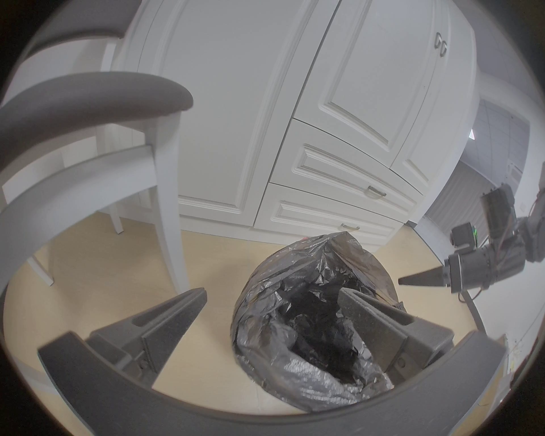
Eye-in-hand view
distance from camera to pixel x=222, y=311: 34 cm
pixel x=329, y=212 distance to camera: 52 cm
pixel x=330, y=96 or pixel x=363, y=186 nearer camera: pixel x=330, y=96
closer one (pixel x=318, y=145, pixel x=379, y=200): pixel x=318, y=145
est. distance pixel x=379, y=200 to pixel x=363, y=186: 13 cm
